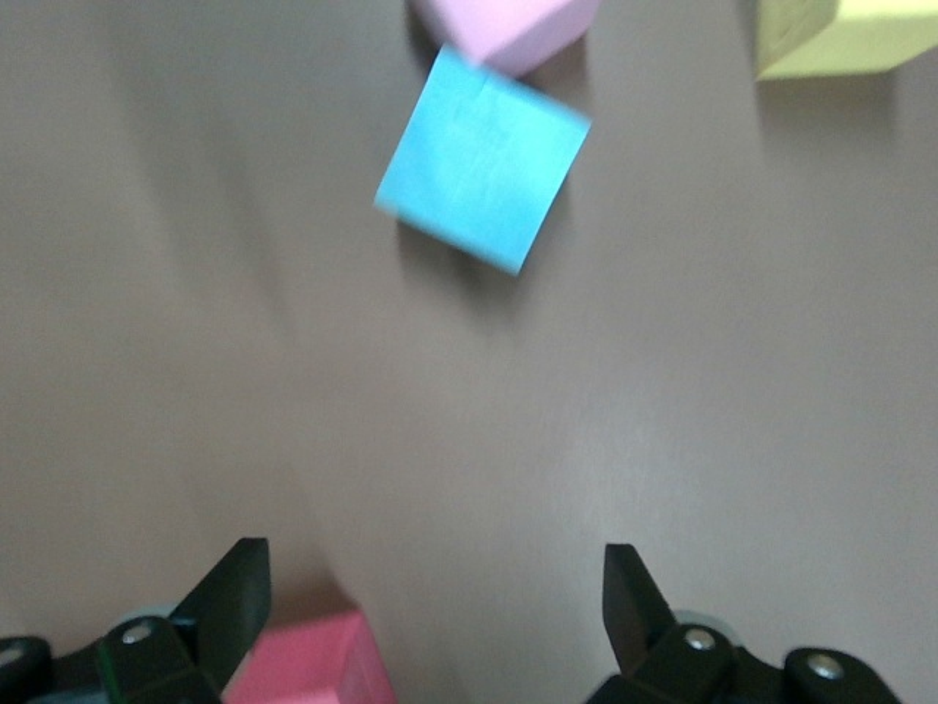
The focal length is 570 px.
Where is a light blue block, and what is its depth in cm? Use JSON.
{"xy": [484, 157], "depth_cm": 21.0}
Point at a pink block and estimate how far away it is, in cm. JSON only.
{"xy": [324, 660], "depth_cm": 27.5}
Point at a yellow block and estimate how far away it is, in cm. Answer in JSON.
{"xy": [809, 37], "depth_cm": 21.4}
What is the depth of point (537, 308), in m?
0.278
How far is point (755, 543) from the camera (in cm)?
29.6
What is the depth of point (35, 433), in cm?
29.5
